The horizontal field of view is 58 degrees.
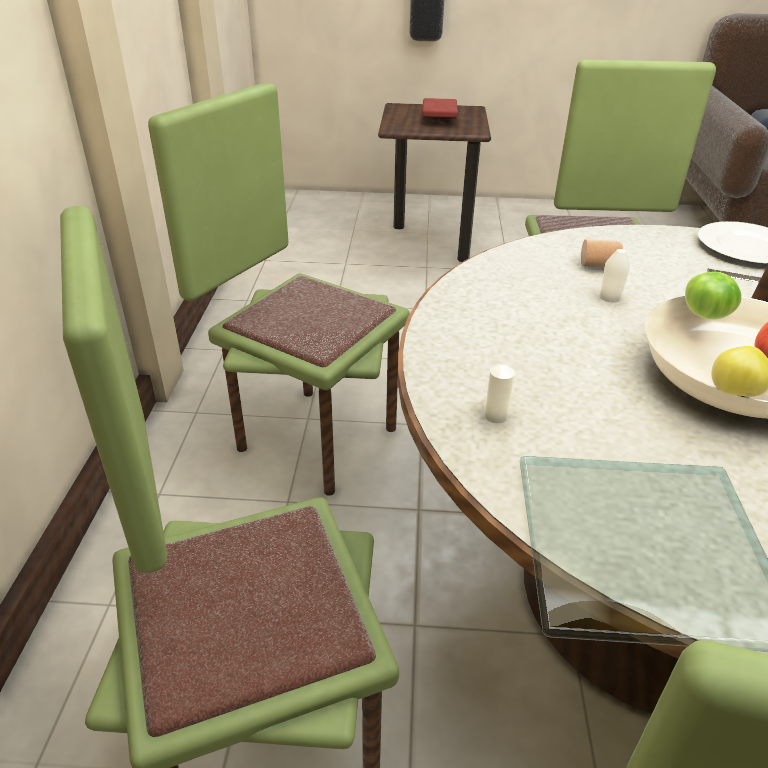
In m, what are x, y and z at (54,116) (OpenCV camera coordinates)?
(-0.855, -0.694, 1.779)

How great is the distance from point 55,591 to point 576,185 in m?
1.93

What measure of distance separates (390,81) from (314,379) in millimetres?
2535

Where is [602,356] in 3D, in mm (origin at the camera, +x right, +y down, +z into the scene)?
(455, -57, 1427)

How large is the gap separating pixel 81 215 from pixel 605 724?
59.16 inches

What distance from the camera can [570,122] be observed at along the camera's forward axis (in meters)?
2.07

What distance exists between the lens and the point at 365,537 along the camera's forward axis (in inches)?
55.45

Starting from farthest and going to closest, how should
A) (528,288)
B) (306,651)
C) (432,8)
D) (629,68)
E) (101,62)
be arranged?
(432,8), (629,68), (101,62), (528,288), (306,651)

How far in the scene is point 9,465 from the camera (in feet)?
5.44

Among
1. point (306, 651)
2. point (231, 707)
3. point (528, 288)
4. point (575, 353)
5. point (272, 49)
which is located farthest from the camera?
point (272, 49)

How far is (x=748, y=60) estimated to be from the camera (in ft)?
11.05

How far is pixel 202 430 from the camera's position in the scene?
235.6 cm

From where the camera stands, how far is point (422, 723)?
1.55 m

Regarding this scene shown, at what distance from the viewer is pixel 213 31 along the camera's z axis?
109.70 inches

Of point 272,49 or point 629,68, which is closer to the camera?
point 629,68

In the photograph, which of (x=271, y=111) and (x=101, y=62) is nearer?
(x=271, y=111)

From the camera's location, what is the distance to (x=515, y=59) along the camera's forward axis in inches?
143.52

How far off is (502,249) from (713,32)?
8.091ft

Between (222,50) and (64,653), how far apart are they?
8.764ft

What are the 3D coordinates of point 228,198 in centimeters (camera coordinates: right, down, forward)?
(-38.5, -46.0, 170.0)

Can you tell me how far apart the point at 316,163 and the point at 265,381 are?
1952 mm

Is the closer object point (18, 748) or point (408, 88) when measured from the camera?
point (18, 748)

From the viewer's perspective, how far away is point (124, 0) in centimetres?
214.8
